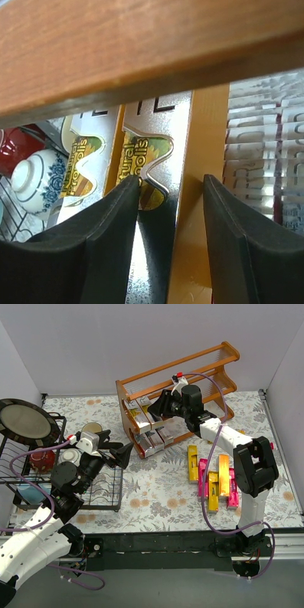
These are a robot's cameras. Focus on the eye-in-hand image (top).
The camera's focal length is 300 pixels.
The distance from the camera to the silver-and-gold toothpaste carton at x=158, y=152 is 0.15 meters.
